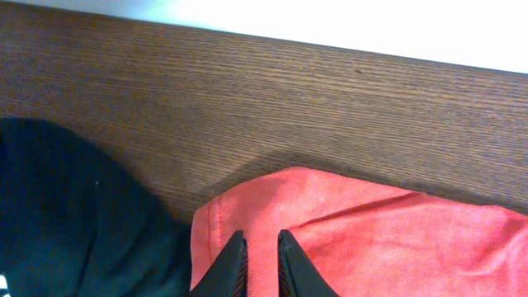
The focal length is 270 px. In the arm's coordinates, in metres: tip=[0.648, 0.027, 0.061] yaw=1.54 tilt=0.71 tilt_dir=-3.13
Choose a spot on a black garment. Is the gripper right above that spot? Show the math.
Black garment: at (94, 242)
Spot straight below the gripper: (266, 235)
Gap right in the picture ≈ -0.083 m
Gap up in the picture ≈ -0.004 m
Picture right, in the arm's axes = (cos(yaw), sin(yaw)) = (cos(1.54), sin(1.54)) = (0.031, 1.000)
Picture up, in the arm's axes = (-sin(yaw), cos(yaw)) = (-1.000, 0.031)
Move = gap right × picture right + gap up × picture up = -0.083 × (0.031, 1.000) + (-0.004) × (-1.000, 0.031) = (0.001, -0.083) m
Goal = tip + move = (0.648, 0.027) + (0.001, -0.083) = (0.649, -0.056) m
Length of the move = √(0.001² + (-0.083)²) = 0.083 m
Lined up (within 0.02 m)? 0.083 ≥ 0.02, so no
